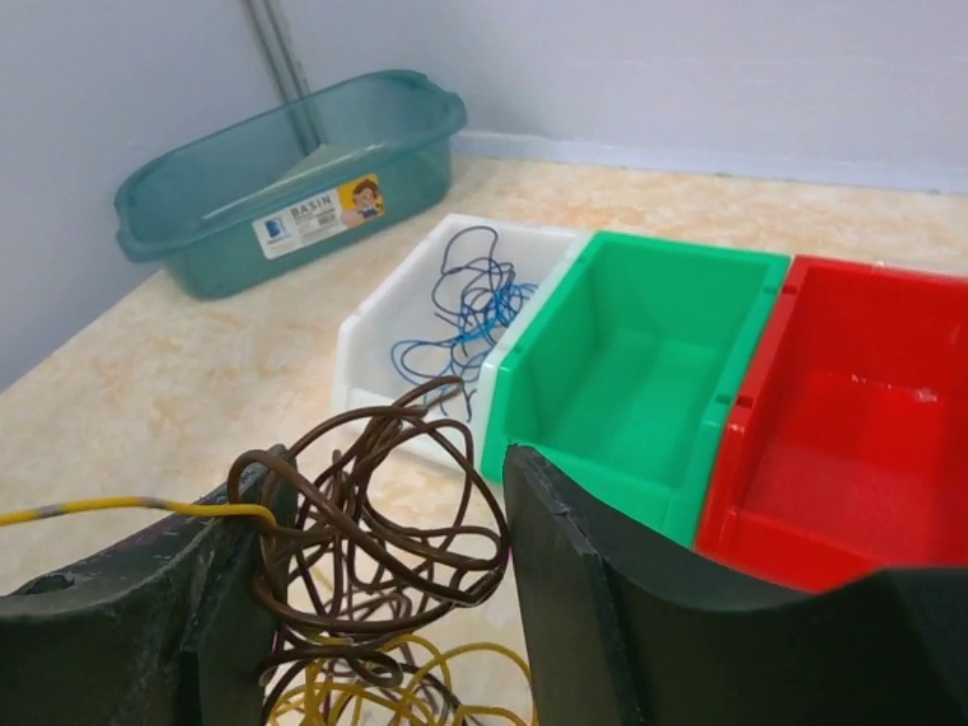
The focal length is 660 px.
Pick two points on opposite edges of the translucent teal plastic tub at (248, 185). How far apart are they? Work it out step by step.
Actual size ~ 34.7 cm
Opposite edges: (125, 254), (464, 112)
Apparent size = sqrt((464 - 125)**2 + (254 - 112)**2) = 368 px
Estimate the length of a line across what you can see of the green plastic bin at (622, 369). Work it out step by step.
Actual size ~ 11.8 cm
Opposite edges: (528, 329), (732, 400)
Apparent size = sqrt((732 - 528)**2 + (400 - 329)**2) = 216 px
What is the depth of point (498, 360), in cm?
37.3
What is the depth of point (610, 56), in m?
0.62
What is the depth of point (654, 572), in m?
0.08
